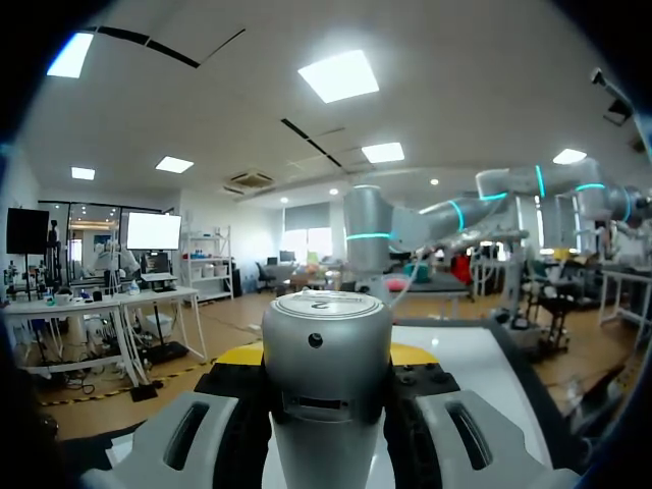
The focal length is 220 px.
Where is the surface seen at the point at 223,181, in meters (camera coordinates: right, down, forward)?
(-2.260, -1.477, 3.977)

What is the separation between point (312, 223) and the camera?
18.614ft

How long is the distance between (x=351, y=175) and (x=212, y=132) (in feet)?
8.968

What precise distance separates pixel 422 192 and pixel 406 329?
4827 millimetres

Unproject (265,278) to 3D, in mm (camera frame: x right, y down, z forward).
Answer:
(-1781, 724, 5648)

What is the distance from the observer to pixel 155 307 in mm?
1646

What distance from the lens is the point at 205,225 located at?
175.62 inches

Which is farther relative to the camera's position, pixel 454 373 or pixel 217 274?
pixel 217 274

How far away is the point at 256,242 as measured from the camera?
5.857 metres

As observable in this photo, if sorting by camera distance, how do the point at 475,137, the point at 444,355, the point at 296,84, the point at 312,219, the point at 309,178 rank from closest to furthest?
the point at 444,355
the point at 296,84
the point at 475,137
the point at 309,178
the point at 312,219

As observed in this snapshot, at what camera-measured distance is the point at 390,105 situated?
191.3 cm

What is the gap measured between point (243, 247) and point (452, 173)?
527.8cm

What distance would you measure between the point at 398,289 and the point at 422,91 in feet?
6.446

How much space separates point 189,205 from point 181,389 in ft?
13.730

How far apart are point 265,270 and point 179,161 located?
382.1 cm

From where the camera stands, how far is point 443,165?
340.1cm

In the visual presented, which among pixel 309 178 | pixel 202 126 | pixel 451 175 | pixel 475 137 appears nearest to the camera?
pixel 202 126

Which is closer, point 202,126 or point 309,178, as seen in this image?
point 202,126

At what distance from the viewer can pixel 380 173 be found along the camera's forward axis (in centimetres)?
383.9

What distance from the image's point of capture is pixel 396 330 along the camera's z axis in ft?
2.368

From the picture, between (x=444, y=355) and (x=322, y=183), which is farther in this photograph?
(x=322, y=183)

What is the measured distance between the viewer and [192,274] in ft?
12.503

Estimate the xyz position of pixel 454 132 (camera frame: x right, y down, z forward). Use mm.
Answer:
(1706, -1642, 2285)
